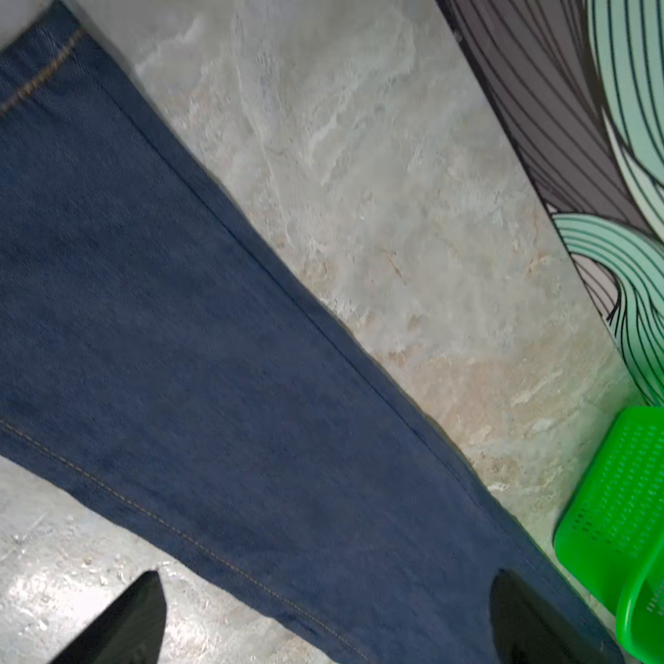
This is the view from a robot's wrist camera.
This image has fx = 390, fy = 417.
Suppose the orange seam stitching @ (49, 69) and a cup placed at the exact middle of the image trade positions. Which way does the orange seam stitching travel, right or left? right
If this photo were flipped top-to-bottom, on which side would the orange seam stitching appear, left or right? left
